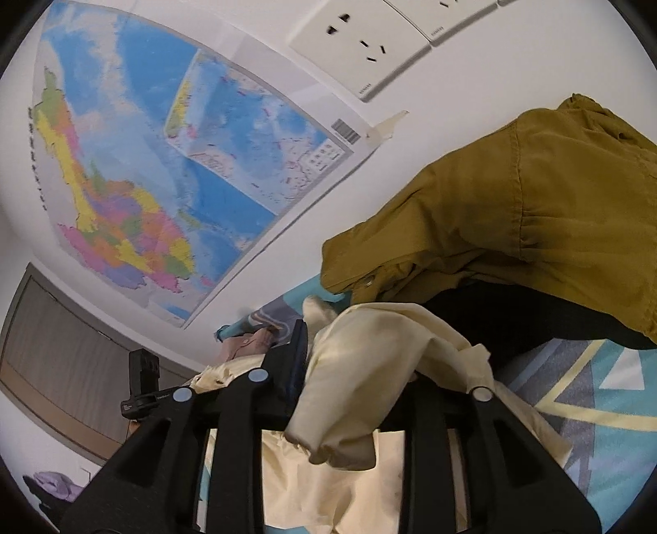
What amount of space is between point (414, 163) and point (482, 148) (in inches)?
2.97

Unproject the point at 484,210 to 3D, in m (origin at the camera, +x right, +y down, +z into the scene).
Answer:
(0.112, -0.043, 0.157)

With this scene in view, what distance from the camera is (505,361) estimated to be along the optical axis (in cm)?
15.2

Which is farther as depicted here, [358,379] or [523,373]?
[523,373]

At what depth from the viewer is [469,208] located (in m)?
0.169

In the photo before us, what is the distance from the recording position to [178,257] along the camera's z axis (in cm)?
44.3

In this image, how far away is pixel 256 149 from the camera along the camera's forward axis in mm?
243

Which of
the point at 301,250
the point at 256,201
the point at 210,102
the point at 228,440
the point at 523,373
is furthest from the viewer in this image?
the point at 301,250

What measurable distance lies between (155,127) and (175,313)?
67.8 centimetres

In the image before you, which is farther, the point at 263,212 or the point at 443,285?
the point at 263,212

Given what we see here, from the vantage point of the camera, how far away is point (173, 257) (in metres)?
0.445

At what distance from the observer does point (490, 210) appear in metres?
0.152

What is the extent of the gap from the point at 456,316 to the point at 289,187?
22.0cm

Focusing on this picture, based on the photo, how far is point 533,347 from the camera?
14.1 cm

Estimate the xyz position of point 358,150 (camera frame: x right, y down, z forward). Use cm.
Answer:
(2.8, -11.6, 22.9)

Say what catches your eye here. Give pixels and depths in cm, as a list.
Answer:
- cream garment (370, 337): 7.6 cm
- olive jacket (513, 205): 13.5 cm

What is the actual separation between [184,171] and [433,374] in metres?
0.339

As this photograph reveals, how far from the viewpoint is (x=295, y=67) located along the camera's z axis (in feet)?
0.551
